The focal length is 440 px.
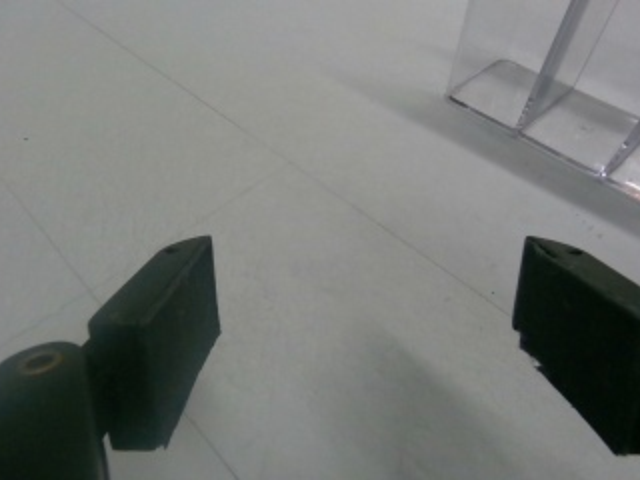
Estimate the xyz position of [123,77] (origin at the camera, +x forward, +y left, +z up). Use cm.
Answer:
(23.4, 10.5, 8.7)

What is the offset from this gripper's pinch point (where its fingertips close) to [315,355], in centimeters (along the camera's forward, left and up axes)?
(2.4, 1.2, -3.0)

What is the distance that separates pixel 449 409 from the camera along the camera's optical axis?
0.13m

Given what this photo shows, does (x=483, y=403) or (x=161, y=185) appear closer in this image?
(x=483, y=403)

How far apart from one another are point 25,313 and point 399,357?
123mm

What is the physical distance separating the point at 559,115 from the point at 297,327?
0.17 m

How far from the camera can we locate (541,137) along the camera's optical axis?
0.675 ft

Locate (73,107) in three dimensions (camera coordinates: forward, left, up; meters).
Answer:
(0.216, 0.122, 0.066)

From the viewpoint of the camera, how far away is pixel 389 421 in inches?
4.88

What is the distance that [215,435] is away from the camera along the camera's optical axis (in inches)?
4.77

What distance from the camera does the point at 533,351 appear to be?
9.2cm

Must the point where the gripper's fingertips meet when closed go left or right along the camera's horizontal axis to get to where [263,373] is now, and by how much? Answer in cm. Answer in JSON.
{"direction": "left", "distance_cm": 2.8}

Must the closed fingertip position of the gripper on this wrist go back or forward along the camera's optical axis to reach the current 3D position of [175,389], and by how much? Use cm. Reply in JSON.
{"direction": "back", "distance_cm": 3.8}

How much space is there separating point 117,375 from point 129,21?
0.28 metres

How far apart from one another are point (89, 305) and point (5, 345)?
0.086 ft

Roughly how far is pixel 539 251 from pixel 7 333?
0.16m

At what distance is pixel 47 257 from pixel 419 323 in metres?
0.14

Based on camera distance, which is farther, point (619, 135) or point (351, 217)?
point (619, 135)

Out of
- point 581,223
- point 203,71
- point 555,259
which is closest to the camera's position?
point 555,259

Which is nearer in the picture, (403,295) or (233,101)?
(403,295)

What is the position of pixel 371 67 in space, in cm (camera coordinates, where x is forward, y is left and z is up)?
(24.2, -2.9, 9.7)

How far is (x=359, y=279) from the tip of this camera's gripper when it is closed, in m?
0.04

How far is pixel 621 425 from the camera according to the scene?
6.9cm

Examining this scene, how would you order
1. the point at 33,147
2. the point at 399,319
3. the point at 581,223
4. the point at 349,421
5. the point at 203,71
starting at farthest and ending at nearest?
the point at 203,71
the point at 33,147
the point at 581,223
the point at 399,319
the point at 349,421

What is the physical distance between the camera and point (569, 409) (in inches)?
4.97

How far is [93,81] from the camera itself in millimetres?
230

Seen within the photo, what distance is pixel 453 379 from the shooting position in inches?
5.19
